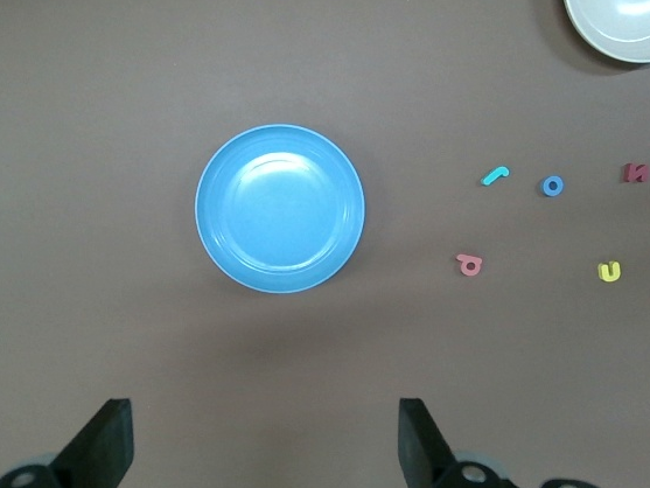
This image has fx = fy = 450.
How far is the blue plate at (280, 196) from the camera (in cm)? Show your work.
Real size ≈ 19.7 cm
Edge pixels: (220, 268), (339, 149)
Size in pixels = √((339 - 220)² + (268 - 149)²) = 168 px
Distance = focal length · real size / size in pixels = 450 · 19.7 / 168 = 52.8 cm
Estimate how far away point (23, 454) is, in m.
0.588
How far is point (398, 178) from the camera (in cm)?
54.9
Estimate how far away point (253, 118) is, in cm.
53.5
